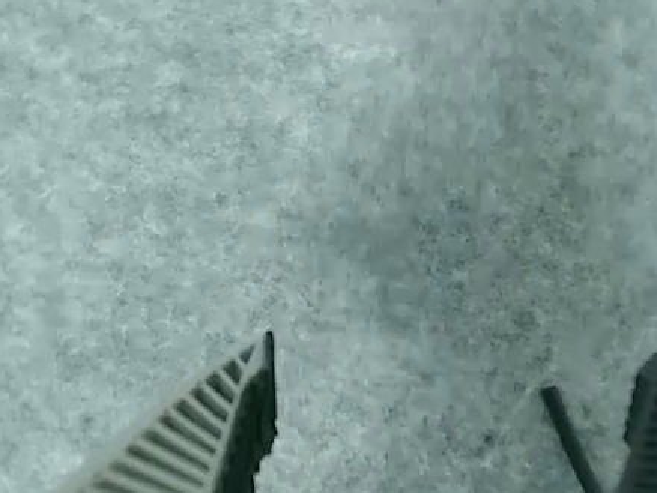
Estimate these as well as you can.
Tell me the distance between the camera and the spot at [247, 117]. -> 20.1 centimetres
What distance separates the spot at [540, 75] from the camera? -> 20.7 centimetres
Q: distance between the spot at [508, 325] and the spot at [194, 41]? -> 12.5 centimetres
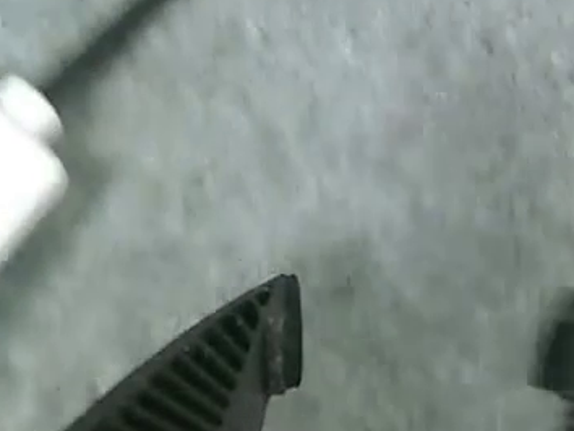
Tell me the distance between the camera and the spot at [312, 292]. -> 17.0 centimetres
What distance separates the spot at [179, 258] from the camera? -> 16.1 centimetres
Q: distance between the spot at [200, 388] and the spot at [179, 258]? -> 6.0 centimetres
